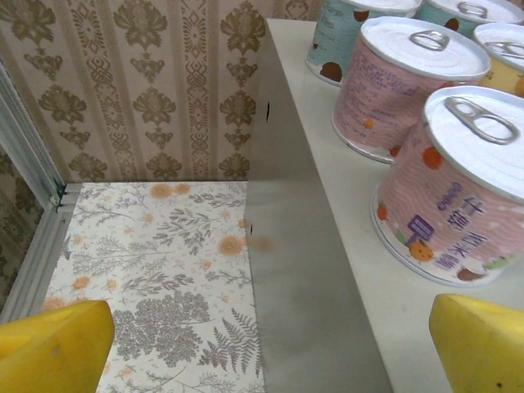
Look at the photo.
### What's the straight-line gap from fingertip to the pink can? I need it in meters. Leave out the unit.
0.085

